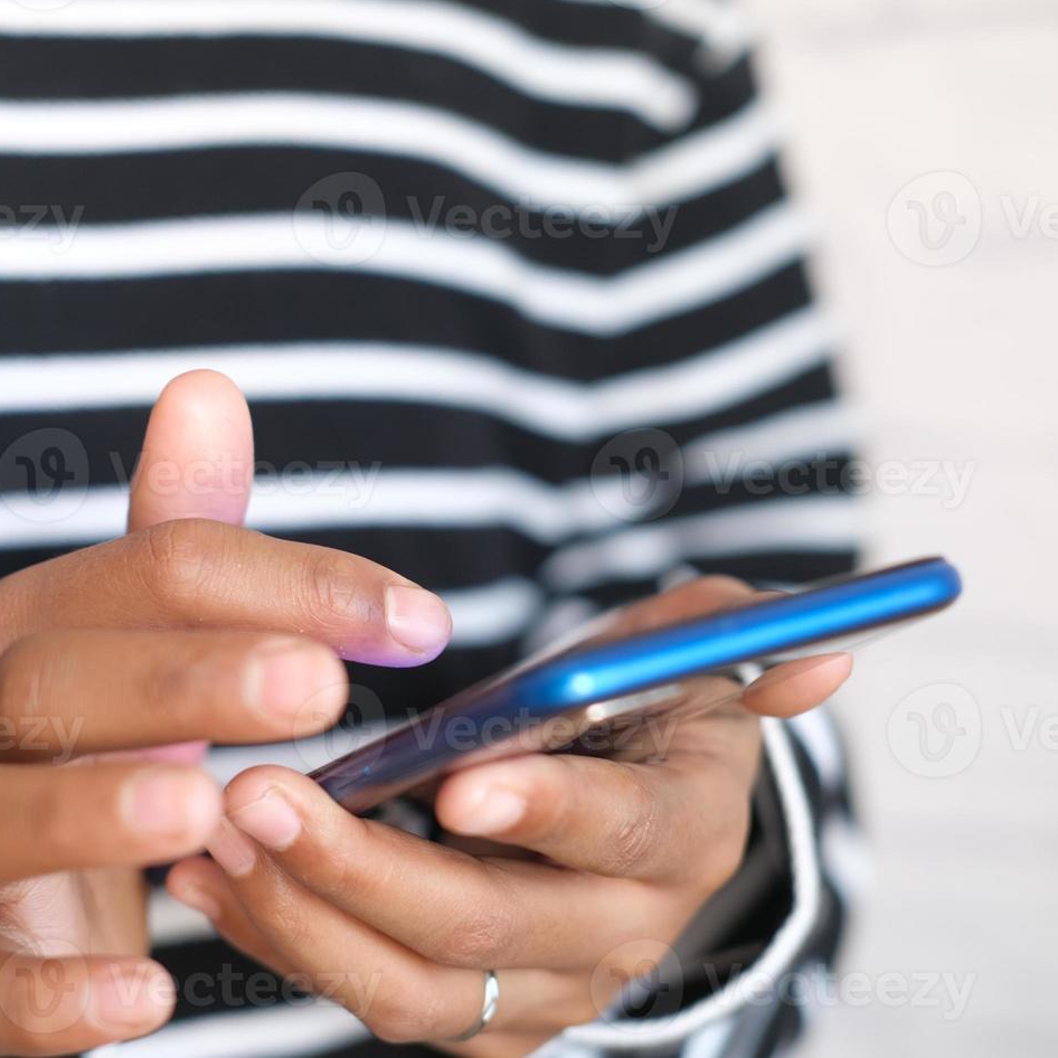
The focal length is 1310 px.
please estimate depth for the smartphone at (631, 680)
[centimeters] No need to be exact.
22 centimeters.
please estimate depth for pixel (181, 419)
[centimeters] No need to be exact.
27 centimeters.
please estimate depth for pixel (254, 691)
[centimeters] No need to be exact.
22 centimeters.
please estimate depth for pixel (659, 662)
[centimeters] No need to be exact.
22 centimeters.
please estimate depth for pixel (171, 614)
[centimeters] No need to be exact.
25 centimeters.
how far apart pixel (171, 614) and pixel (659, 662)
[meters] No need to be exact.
0.09 meters.
